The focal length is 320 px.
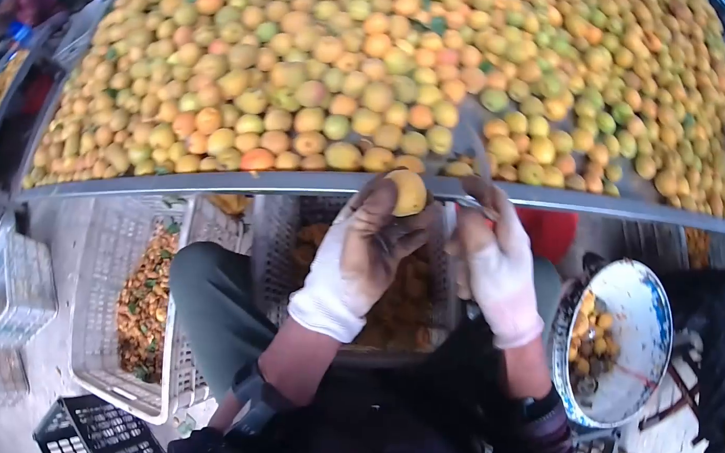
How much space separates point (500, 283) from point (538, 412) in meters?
0.143

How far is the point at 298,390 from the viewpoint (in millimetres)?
252

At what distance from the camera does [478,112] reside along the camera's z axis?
0.517m

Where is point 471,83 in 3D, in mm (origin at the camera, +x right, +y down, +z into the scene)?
(179, -233, 465)

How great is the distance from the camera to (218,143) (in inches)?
17.22

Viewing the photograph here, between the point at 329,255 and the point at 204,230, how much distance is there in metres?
0.518

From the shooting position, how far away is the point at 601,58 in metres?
0.430

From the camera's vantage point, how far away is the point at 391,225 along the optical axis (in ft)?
1.063

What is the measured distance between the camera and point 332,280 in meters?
0.258

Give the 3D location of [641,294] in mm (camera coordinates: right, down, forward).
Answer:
(592, 134, 473)

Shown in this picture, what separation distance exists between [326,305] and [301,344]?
4.3 cm

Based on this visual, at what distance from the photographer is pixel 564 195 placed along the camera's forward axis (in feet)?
1.270

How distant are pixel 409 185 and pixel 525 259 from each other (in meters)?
0.118

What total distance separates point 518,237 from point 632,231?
879 millimetres

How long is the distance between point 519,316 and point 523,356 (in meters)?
0.042

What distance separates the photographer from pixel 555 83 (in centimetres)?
43.3

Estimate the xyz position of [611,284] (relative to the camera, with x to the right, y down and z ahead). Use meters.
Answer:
(0.571, 0.125, 0.562)

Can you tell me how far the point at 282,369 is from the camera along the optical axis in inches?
10.01
